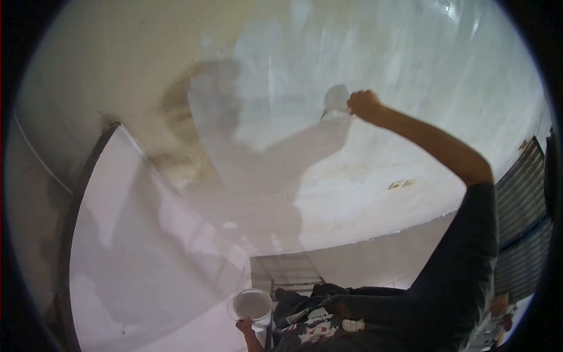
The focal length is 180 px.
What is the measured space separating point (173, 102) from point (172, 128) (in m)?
0.106

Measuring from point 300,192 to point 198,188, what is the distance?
500mm

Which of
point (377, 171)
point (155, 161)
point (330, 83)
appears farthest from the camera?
point (377, 171)

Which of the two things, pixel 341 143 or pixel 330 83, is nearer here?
pixel 330 83

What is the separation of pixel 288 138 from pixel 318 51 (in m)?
0.310

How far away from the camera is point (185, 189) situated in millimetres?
752

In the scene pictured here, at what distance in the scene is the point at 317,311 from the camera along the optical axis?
37.1cm

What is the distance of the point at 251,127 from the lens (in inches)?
21.46

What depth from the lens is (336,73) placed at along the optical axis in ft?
1.343

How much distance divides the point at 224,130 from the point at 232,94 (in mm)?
137

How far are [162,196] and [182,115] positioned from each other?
360mm

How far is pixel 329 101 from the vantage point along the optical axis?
485 mm

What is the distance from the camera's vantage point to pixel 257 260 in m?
2.073

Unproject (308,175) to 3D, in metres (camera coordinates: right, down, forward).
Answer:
(0.118, -0.016, 0.797)

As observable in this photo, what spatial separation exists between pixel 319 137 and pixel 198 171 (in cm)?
48.9

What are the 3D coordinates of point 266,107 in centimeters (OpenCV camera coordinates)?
(-4.5, -20.6, 49.3)

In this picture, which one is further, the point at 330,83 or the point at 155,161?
the point at 155,161

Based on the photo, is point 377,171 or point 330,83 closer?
point 330,83

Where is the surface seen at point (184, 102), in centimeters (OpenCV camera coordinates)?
(-28.1, -22.0, 43.0)

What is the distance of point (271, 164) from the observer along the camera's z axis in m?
0.709

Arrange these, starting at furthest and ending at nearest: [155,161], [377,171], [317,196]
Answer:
[317,196]
[377,171]
[155,161]

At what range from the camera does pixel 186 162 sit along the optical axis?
636mm

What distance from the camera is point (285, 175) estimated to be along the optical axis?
0.777 m
